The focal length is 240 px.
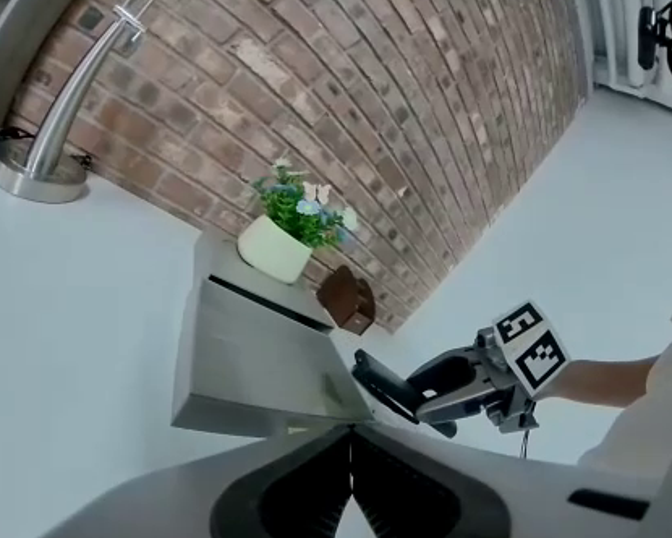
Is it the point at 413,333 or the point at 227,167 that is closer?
the point at 227,167

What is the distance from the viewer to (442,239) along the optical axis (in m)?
0.911

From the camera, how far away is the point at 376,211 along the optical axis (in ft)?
2.321

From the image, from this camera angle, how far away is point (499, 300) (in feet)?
2.852

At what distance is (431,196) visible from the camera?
0.775 m

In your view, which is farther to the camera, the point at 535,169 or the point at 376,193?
the point at 535,169

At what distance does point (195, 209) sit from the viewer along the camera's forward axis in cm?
48.8

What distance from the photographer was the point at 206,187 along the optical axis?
1.570ft

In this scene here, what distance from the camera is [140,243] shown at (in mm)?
305

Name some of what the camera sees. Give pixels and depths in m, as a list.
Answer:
- remote [382, 388]: 0.244 m

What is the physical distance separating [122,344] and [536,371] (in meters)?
0.402

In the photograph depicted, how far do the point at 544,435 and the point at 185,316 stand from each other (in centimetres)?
103.5

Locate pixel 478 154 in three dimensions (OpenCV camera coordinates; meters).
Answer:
(0.491, -0.417, 0.771)

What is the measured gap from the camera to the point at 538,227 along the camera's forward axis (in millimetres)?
881

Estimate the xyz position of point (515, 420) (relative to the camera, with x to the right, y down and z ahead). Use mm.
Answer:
(231, 186, 230)

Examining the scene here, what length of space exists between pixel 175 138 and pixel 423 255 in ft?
2.715

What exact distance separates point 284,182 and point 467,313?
2.902ft

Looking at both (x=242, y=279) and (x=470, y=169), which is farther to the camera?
(x=470, y=169)
